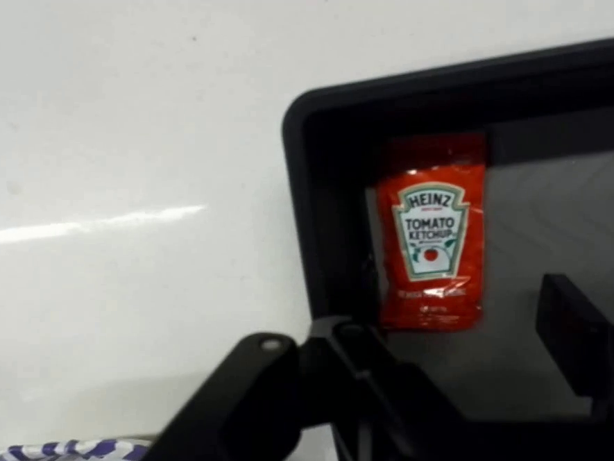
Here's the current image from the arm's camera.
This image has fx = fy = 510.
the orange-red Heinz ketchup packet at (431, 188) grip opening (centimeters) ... 4
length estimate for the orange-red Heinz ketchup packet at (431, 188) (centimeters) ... 7
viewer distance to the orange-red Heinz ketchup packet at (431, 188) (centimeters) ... 18
